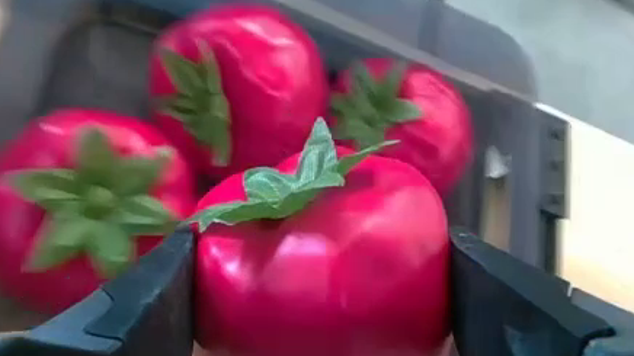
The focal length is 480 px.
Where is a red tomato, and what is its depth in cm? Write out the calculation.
Position in the image: (416, 115)
Edges: (339, 82), (471, 149)
Apparent size = sqrt((471 - 339)^2 + (149 - 82)^2) = 148 px
True size ≈ 5.9 cm
Distance from the camera = focal length * true size / apparent size = 480 * 5.9 / 148 = 19.1 cm
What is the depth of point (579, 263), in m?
0.285
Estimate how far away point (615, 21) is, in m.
1.822
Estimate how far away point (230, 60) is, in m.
0.164
